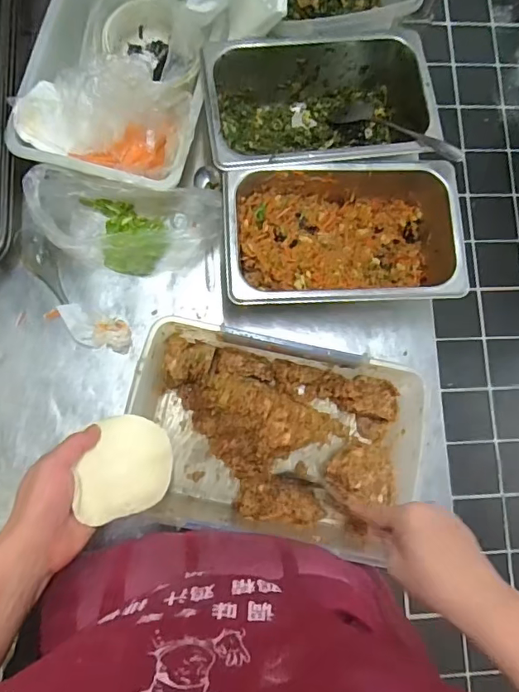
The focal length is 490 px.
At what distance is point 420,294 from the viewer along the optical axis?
0.53m

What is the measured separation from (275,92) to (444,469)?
0.51m

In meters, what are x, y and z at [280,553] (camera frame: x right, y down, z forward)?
(0.017, 0.167, 0.395)

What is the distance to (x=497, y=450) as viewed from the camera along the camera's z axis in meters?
1.32

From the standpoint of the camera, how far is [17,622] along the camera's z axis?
1.195 ft

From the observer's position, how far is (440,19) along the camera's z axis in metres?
1.49

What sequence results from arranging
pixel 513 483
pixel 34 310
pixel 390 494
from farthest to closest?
pixel 513 483
pixel 34 310
pixel 390 494

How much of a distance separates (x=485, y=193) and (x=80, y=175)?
1.26 m

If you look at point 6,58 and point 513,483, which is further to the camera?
point 513,483

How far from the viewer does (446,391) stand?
1.35 meters

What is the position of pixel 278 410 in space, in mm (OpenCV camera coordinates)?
(21, 71, 534)

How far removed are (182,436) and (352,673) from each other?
35.9 centimetres

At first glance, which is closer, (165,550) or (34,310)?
(165,550)

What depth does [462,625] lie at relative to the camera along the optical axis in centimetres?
35.9

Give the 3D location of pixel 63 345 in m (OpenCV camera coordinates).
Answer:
(-0.231, 0.000, 0.577)

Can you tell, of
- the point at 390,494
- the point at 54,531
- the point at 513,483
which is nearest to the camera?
the point at 54,531

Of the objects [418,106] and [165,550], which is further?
[418,106]

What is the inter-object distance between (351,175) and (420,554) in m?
0.40

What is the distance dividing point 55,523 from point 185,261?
0.33 m

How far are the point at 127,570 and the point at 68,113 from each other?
487 millimetres

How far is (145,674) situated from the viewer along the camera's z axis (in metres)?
0.23

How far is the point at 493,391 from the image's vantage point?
4.344 ft

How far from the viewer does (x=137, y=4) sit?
0.57 m
